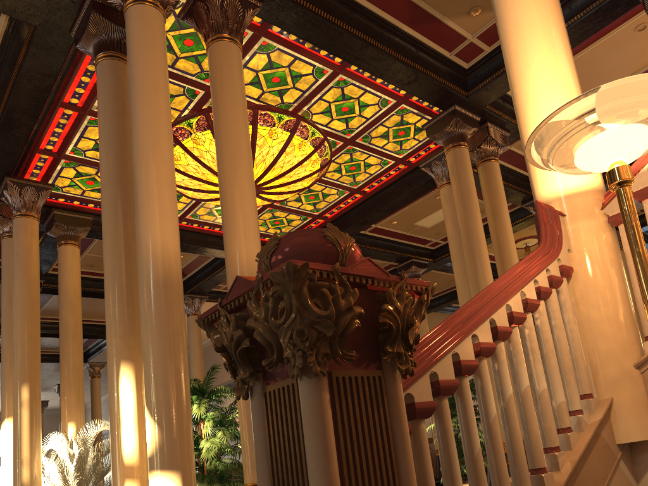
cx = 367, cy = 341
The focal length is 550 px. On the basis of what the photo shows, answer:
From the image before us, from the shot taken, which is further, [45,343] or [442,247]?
[45,343]

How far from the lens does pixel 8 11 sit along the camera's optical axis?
18.2ft

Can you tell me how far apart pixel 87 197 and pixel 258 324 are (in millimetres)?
9972

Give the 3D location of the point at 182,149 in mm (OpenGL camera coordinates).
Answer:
(-2827, 2886, -8296)

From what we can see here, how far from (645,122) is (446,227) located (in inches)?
304

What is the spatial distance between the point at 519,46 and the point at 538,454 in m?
2.20

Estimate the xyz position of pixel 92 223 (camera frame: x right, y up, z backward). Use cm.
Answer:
(-518, 221, -1029)

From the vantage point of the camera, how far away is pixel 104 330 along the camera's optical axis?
17.1 meters

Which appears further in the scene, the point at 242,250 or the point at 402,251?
the point at 402,251

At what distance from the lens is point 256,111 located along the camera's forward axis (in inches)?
312

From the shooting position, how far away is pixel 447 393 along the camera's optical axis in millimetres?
1788

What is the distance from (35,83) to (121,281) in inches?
132

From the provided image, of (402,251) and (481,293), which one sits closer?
(481,293)

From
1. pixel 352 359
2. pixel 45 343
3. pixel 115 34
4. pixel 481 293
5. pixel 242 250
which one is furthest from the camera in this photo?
pixel 45 343

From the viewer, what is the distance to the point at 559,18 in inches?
116

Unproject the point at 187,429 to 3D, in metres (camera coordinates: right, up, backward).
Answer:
(-1.41, -0.70, -4.35)

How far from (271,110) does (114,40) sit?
2617 mm

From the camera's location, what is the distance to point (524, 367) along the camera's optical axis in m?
2.17

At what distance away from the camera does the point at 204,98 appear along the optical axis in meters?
7.63

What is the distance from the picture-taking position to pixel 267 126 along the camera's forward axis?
8.14 m

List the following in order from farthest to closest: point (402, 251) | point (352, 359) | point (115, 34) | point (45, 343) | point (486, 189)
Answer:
1. point (45, 343)
2. point (402, 251)
3. point (486, 189)
4. point (115, 34)
5. point (352, 359)

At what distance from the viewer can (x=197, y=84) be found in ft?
24.1

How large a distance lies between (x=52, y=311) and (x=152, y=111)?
1248 centimetres
